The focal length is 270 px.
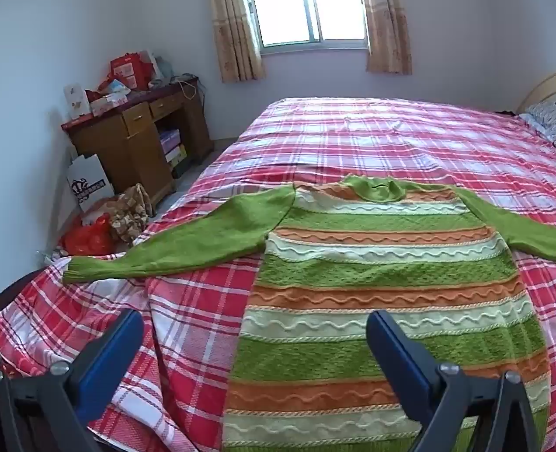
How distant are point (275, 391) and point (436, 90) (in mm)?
2520

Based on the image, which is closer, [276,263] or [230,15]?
[276,263]

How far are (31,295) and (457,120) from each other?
1595 mm

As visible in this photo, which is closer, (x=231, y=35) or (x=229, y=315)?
(x=229, y=315)

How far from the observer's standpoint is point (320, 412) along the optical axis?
8.68 inches

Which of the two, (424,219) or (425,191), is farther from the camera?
(425,191)

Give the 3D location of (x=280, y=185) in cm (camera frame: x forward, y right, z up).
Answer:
(56.2, 0.6, 8.5)

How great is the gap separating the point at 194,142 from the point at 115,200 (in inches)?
38.67

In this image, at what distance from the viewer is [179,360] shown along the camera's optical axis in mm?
276

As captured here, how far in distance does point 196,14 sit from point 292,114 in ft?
5.79

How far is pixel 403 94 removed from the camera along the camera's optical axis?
1.95 meters

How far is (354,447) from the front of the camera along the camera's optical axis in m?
0.19

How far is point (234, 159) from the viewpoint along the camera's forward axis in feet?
2.40

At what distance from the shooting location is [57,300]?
0.34m

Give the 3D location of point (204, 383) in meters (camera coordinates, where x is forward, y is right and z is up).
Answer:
(0.260, -0.080, -0.179)

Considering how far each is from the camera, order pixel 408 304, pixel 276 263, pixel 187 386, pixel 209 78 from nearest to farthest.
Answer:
pixel 187 386, pixel 408 304, pixel 276 263, pixel 209 78

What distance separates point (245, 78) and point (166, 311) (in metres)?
2.22

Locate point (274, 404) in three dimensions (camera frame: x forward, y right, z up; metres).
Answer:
(0.232, 0.001, -0.183)

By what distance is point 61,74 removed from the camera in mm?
1238

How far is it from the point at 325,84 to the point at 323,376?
2.33 metres

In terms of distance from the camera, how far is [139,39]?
6.347 ft

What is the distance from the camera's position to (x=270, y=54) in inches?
78.51

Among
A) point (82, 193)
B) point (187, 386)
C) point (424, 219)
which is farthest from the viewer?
point (82, 193)
